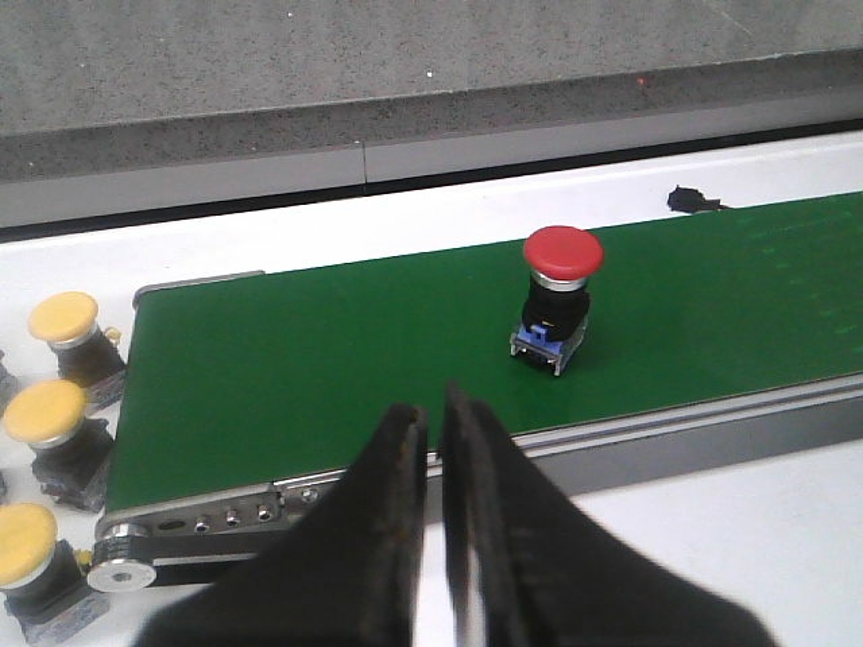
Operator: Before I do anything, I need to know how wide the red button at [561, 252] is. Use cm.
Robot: I'd put it at 3.7 cm.
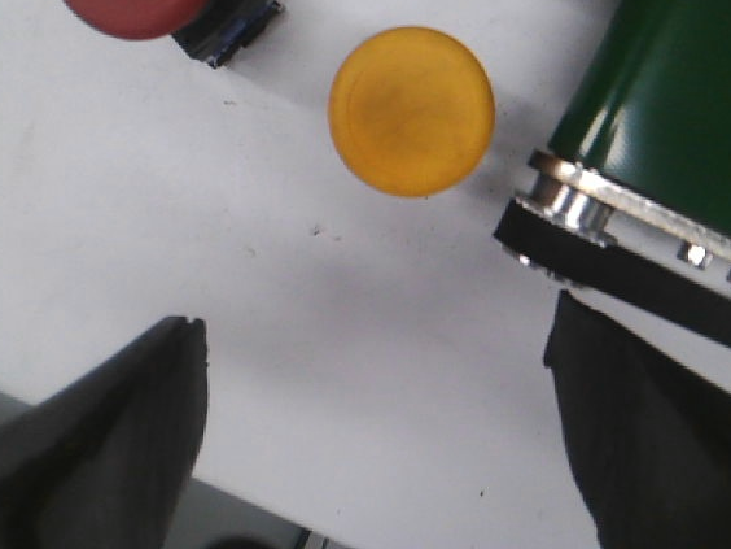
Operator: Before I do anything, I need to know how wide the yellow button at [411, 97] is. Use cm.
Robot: I'd put it at 3.8 cm.
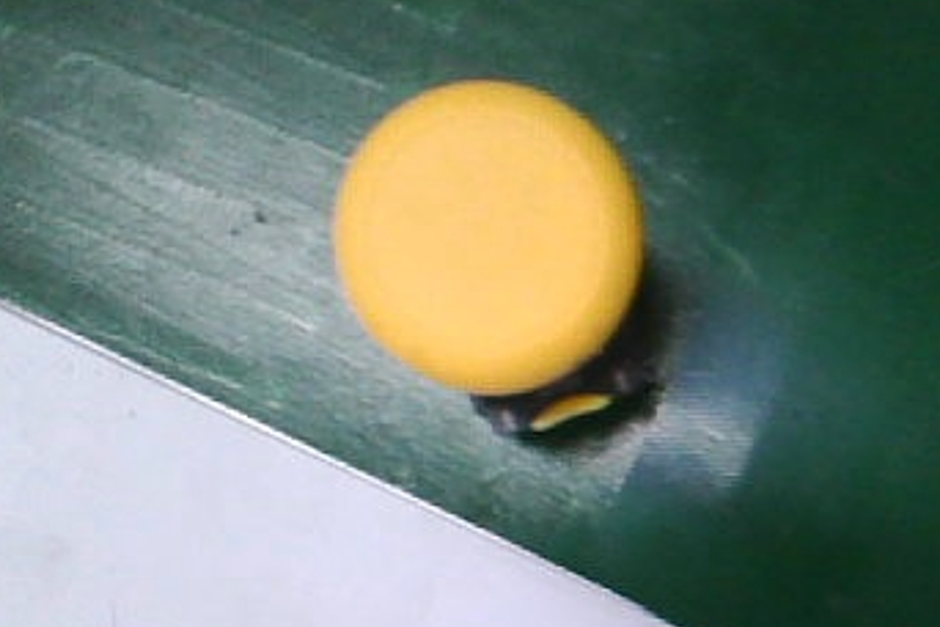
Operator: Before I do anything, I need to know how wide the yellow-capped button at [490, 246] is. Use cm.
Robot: I'd put it at 4.0 cm.
